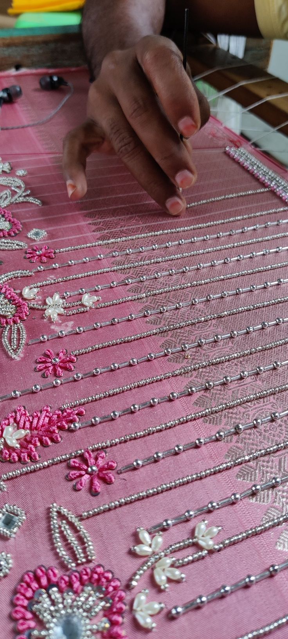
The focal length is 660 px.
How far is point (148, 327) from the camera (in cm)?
34.2
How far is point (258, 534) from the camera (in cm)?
26.7
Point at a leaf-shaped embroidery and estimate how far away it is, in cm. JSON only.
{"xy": [70, 537], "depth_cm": 26.4}
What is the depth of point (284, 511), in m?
0.273
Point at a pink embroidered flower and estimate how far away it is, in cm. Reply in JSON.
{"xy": [91, 471], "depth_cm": 28.0}
